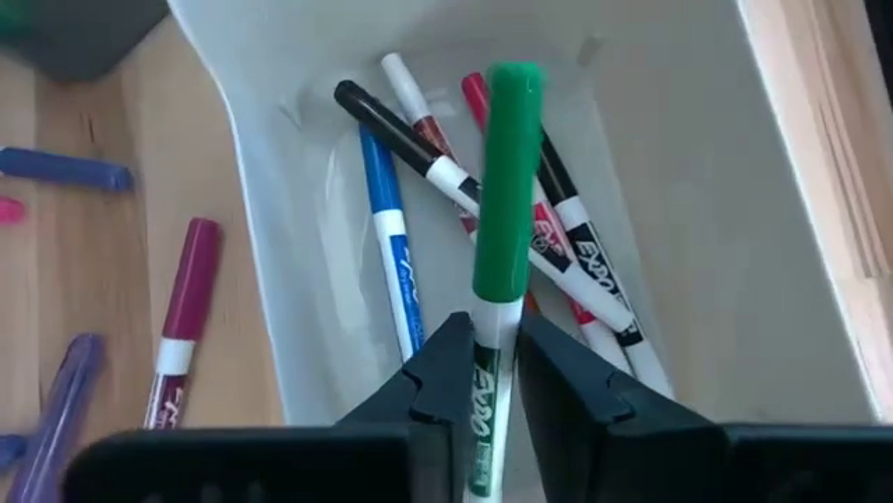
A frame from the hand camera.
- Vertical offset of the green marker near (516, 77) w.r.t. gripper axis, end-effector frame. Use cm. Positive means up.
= 5.6
